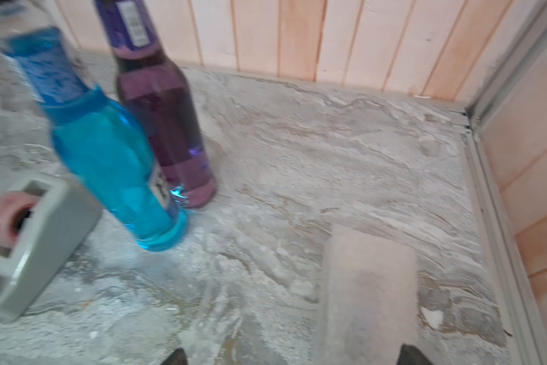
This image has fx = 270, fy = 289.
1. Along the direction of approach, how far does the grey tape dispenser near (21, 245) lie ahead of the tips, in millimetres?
131 millimetres
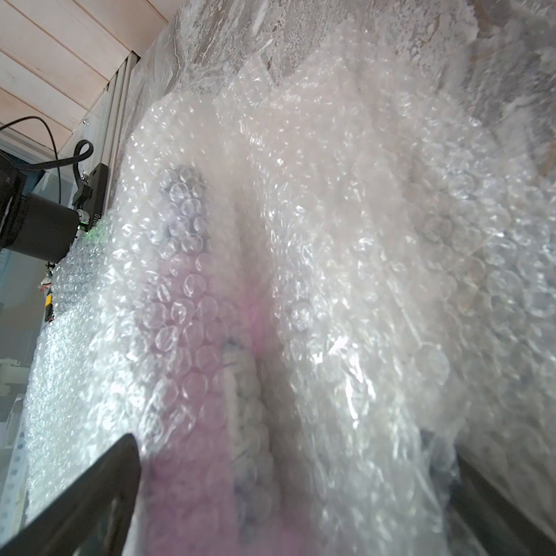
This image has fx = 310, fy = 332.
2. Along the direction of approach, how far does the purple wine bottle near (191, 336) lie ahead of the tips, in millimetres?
32 millimetres
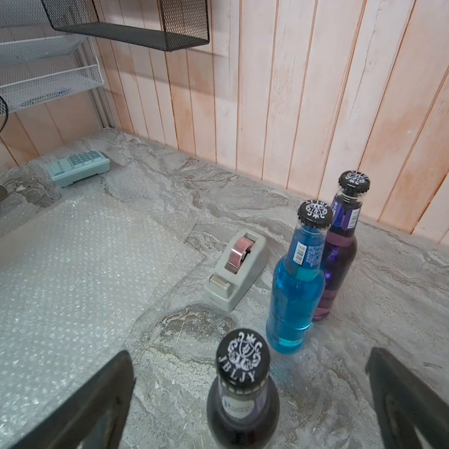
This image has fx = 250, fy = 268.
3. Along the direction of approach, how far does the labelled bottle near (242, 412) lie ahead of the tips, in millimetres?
18 millimetres
